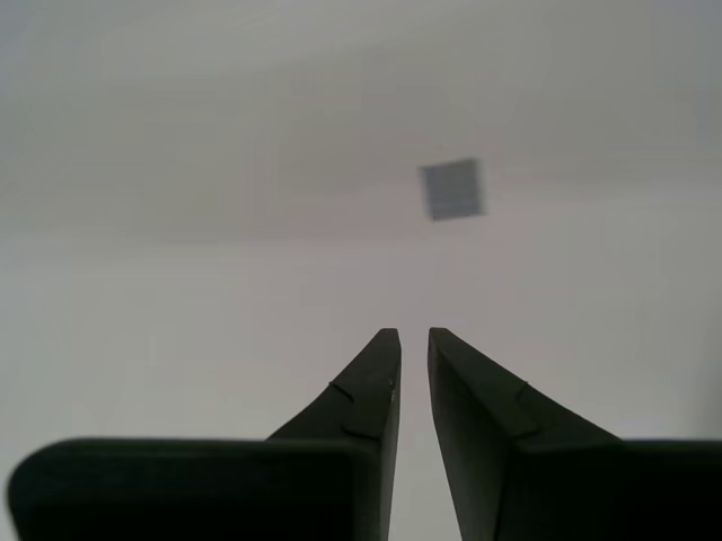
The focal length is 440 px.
What depth does the camera see point (x=392, y=156) at? Answer: 194 millimeters.
what is distance of point (x=380, y=205) to the camera Answer: 194 millimeters.
Range to point (x=190, y=281)? Answer: 197 millimeters.
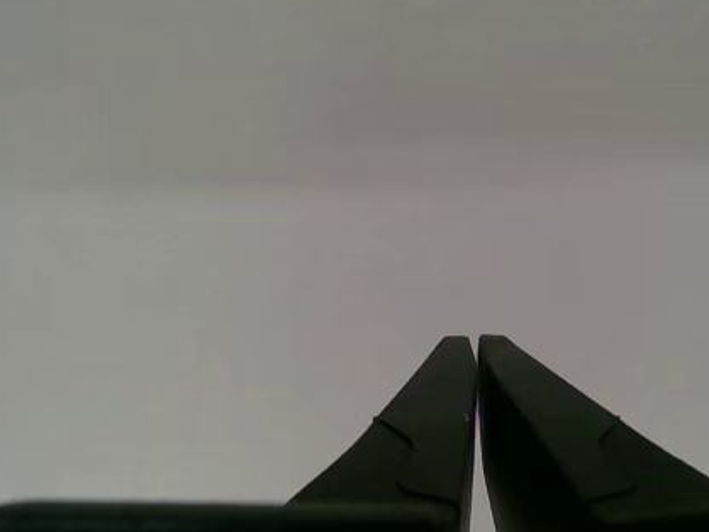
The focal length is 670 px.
What depth does the camera see point (x=708, y=459) at? Answer: 180 millimeters.
what is distance of point (x=92, y=39) to the camera Answer: 203 millimeters.
Range to point (x=599, y=402)? Answer: 184 millimeters.
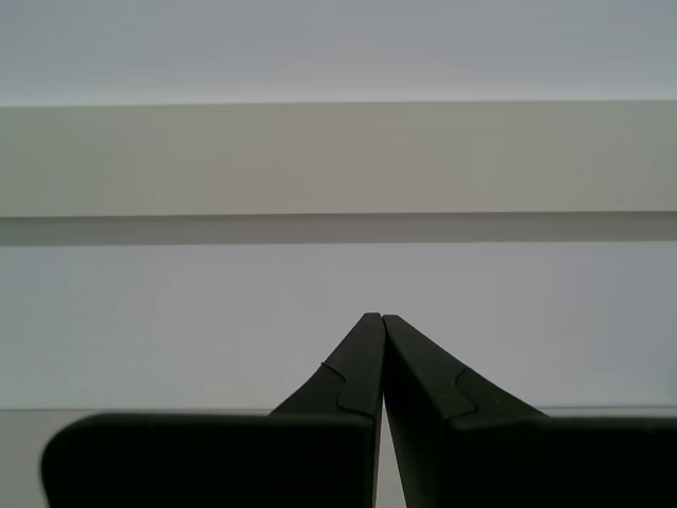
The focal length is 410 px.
What depth does the camera see point (x=66, y=256) at? Answer: 476 millimeters.
what is distance of point (x=437, y=191) to the camera Answer: 418 millimeters.
Range to point (x=12, y=228)? Answer: 466 millimeters.
